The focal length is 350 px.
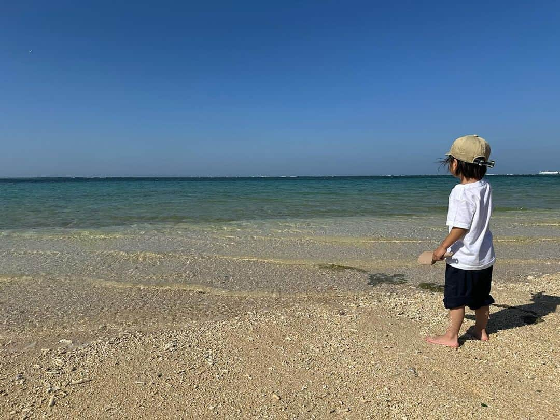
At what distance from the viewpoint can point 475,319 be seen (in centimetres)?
363

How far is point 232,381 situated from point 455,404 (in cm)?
148

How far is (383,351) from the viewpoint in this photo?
2.95m

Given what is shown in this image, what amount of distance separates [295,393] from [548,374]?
6.17ft

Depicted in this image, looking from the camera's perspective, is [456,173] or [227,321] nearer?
[456,173]

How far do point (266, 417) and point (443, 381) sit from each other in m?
1.30

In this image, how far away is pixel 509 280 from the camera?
17.1ft

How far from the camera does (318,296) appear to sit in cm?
453

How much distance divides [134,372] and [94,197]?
70.8 feet

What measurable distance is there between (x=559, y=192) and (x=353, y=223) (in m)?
24.2

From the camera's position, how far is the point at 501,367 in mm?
2705

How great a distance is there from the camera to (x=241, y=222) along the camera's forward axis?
1129cm

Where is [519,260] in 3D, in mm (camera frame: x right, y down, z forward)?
(4393, 917, 6465)

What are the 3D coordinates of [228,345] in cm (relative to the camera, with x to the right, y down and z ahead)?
(-45, 118, 307)

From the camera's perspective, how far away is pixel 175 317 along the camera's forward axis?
381cm

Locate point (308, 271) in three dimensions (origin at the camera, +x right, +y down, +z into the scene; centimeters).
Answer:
(47, 101, 573)

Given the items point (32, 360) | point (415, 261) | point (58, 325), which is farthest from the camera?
point (415, 261)

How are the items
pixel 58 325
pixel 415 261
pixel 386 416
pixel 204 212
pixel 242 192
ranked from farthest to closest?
pixel 242 192 > pixel 204 212 > pixel 415 261 > pixel 58 325 > pixel 386 416

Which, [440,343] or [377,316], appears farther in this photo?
[377,316]

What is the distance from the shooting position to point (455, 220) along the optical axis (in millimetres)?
2844

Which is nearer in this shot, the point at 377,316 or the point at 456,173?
the point at 456,173

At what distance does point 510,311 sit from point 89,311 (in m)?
4.68

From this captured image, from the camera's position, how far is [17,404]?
2248 millimetres
